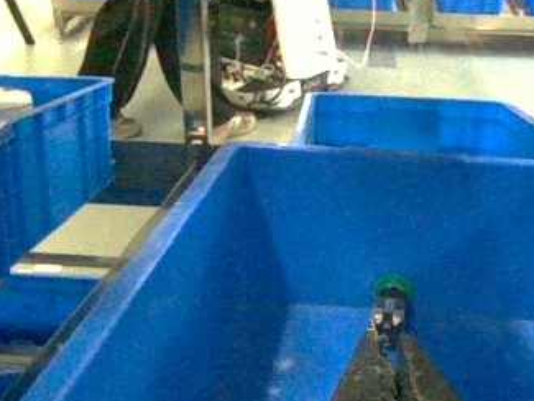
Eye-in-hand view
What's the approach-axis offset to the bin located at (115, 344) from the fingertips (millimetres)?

approximately 162 millimetres

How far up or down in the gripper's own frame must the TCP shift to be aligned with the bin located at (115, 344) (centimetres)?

14.7 centimetres down

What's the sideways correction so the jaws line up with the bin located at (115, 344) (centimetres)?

11.2 centimetres left

